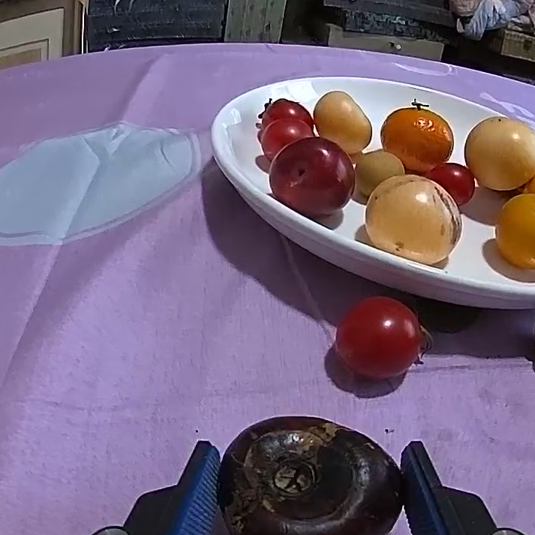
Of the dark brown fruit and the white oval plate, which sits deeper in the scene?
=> The white oval plate
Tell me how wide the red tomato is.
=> ~0.032 meters
